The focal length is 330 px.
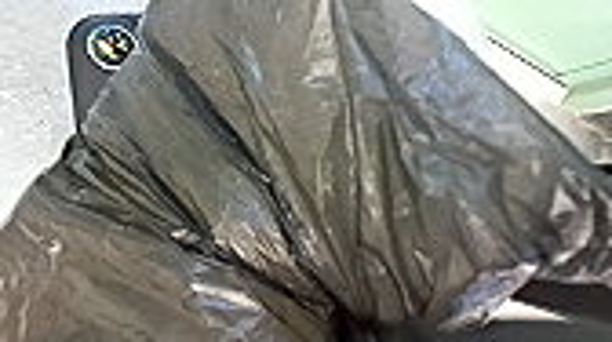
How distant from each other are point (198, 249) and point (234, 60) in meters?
0.08

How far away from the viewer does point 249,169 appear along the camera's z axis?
13.8 centimetres

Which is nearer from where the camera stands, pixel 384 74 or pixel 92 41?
pixel 384 74

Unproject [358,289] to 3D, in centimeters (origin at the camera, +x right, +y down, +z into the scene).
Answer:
(2.1, 4.7, 13.0)

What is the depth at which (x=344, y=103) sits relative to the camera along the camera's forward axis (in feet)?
0.41

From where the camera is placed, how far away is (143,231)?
0.14 metres

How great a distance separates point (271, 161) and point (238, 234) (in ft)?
0.11

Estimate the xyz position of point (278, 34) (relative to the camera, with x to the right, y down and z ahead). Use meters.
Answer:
(-0.011, -0.056, 0.134)

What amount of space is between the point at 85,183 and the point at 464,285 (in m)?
0.17

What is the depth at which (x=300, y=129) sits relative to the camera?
129 mm

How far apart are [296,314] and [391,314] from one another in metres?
0.04

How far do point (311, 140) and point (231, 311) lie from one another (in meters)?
0.07

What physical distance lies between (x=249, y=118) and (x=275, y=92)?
0.051 feet

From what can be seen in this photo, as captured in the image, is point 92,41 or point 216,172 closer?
point 216,172

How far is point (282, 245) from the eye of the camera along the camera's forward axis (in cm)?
13.3

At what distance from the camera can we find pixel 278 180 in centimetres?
13.4

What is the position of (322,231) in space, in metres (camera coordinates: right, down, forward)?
(0.006, 0.024, 0.130)

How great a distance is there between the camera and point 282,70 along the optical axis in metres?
0.13

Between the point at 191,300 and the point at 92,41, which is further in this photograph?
the point at 92,41

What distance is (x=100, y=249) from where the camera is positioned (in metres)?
0.14

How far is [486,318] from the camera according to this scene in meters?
0.13
